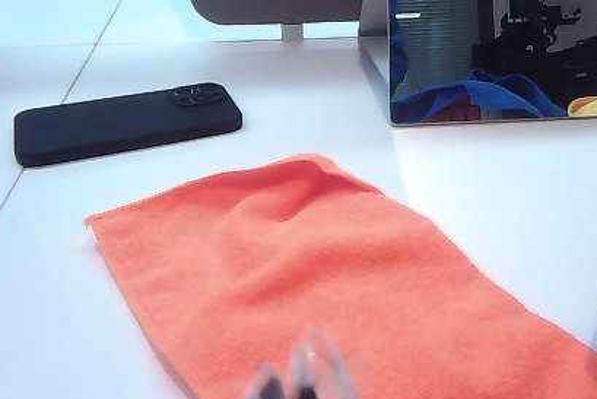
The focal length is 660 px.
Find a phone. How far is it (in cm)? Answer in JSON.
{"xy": [116, 124], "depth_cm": 50.0}
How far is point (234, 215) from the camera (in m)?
0.39
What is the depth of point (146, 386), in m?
0.29
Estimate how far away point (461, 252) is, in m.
0.35
